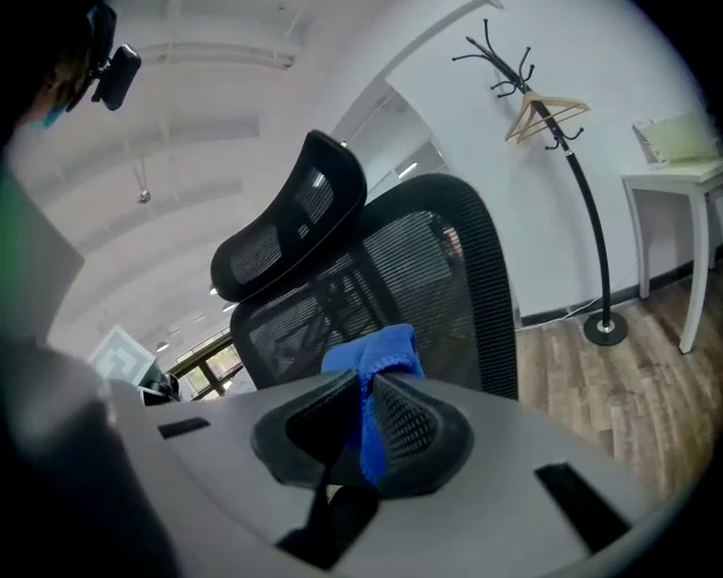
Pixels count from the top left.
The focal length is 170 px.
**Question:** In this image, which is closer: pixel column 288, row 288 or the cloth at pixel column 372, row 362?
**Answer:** The cloth at pixel column 372, row 362

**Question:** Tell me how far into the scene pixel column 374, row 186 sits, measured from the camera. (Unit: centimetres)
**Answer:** 332 centimetres

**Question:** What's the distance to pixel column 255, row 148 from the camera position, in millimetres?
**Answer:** 2090 millimetres

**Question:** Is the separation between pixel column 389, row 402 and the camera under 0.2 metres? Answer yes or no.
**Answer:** Yes

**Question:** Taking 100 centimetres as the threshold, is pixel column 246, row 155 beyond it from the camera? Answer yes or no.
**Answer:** Yes

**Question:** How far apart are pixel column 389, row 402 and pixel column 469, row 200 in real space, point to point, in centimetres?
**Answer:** 19 centimetres

